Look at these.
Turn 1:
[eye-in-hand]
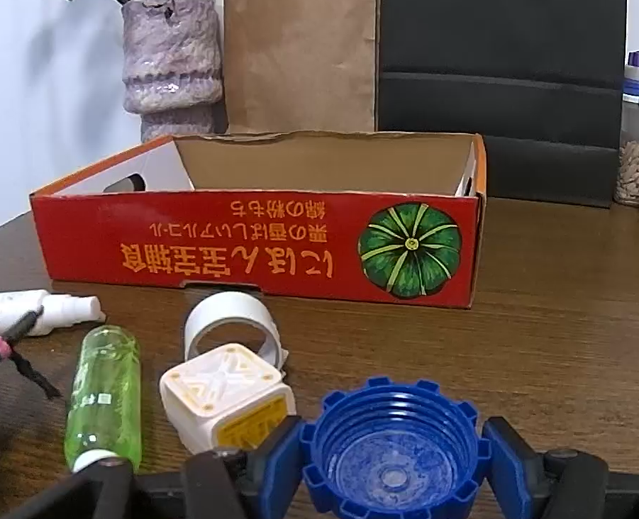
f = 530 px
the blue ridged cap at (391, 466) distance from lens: 12.8 centimetres
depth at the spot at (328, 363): 26.5 centimetres
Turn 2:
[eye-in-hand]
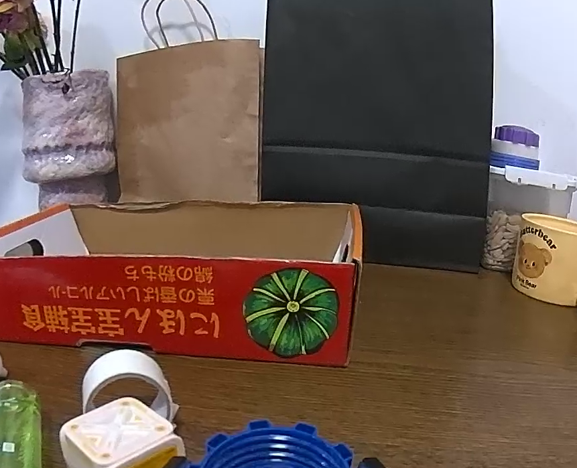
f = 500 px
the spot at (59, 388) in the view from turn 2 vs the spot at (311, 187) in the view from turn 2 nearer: the spot at (59, 388) in the view from turn 2
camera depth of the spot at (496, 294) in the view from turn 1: 32.4 centimetres
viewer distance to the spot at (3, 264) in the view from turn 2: 32.0 centimetres
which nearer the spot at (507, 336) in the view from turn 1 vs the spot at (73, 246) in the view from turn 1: the spot at (507, 336) in the view from turn 1
